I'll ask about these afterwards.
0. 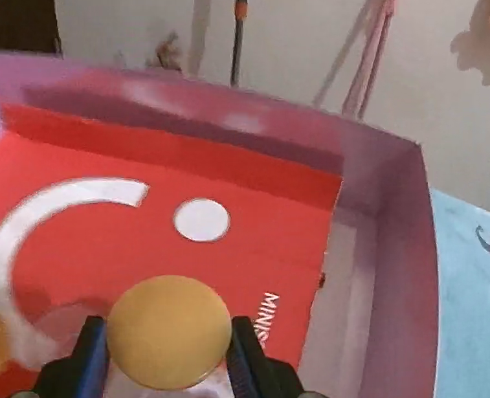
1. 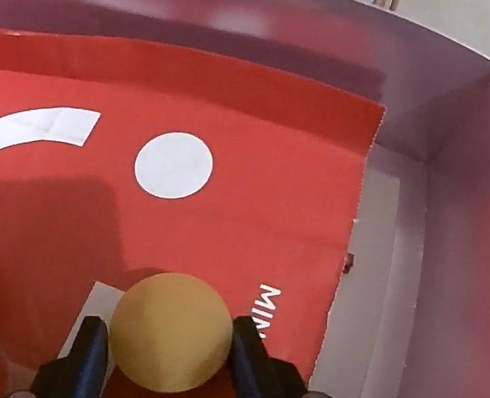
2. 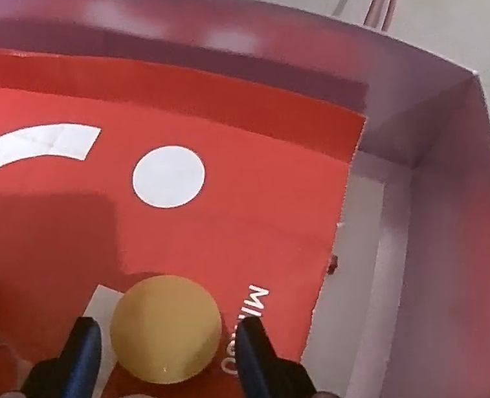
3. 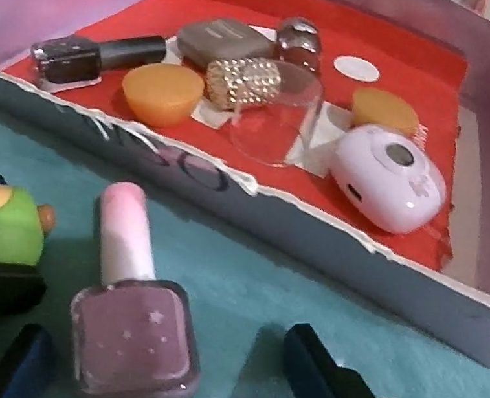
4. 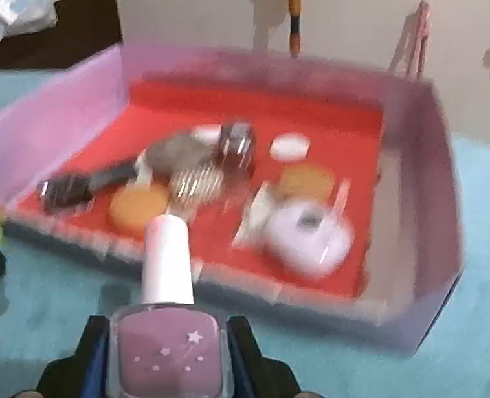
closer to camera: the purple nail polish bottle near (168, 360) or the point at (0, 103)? the purple nail polish bottle near (168, 360)
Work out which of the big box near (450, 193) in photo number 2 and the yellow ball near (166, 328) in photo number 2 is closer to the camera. the yellow ball
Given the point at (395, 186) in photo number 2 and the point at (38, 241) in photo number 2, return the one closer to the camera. the point at (38, 241) in photo number 2
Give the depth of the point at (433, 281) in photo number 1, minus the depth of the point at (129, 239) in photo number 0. -8.6 centimetres
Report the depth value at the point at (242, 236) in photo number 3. 14.9 centimetres
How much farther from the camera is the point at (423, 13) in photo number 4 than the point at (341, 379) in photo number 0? 79.4 centimetres
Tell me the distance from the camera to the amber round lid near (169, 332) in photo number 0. 10.9 centimetres
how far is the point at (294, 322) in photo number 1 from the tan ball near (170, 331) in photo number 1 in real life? 4.5 centimetres
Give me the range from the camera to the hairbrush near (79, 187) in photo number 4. 25.8 centimetres
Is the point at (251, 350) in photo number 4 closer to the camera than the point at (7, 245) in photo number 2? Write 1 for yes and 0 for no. 1
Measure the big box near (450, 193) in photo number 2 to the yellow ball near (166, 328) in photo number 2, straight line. 11.3 centimetres
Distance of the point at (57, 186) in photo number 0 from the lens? 24.3 centimetres
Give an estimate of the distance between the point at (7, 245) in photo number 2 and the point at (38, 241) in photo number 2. 1.5 centimetres
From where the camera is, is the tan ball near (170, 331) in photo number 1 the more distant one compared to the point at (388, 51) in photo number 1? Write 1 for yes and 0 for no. 0
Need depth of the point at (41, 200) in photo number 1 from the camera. 14.8 centimetres
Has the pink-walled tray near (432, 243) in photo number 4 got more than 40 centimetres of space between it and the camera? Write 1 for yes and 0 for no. 0
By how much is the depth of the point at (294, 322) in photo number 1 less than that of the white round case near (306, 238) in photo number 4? 8.6 centimetres
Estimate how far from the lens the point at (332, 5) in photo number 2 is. 102.5 centimetres
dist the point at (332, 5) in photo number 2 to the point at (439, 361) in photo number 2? 111.6 centimetres
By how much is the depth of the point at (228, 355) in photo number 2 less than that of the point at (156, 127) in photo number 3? 4.5 centimetres
